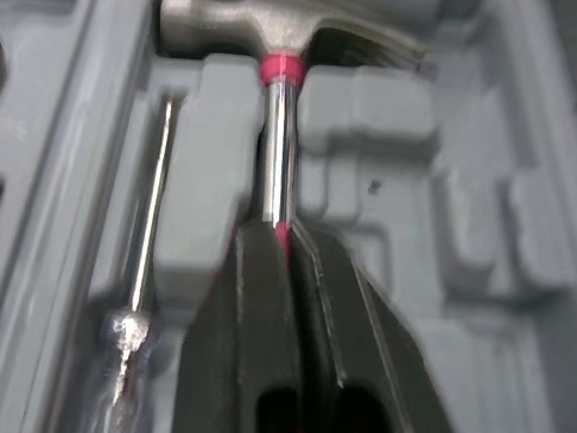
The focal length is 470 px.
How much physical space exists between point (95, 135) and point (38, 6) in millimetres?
72

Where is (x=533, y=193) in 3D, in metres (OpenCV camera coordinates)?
(0.061, -0.006, 0.120)

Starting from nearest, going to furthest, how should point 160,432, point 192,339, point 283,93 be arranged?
point 192,339 → point 160,432 → point 283,93

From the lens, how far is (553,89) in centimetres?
13.2

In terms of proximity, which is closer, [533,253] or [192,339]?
[192,339]

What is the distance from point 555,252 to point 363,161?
50 mm

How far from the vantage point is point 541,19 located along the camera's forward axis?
0.478ft

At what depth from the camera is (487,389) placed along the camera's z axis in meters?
0.098

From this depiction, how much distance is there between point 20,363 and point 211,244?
0.042m

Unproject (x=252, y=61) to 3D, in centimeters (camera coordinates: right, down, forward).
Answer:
(-1.0, -4.3, 13.1)

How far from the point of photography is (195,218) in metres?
0.102

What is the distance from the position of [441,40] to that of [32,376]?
14.4 cm

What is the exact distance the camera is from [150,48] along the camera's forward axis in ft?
0.422

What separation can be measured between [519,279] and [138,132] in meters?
0.097

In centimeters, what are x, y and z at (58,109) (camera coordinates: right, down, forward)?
(-5.4, -2.5, 10.7)

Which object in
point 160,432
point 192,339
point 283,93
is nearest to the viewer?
point 192,339

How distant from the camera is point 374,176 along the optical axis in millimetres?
126

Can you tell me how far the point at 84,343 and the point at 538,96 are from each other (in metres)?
0.130

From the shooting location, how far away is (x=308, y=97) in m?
0.121

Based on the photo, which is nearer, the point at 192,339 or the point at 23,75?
the point at 192,339

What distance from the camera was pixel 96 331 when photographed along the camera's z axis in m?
0.093

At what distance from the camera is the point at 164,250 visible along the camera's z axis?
97 mm
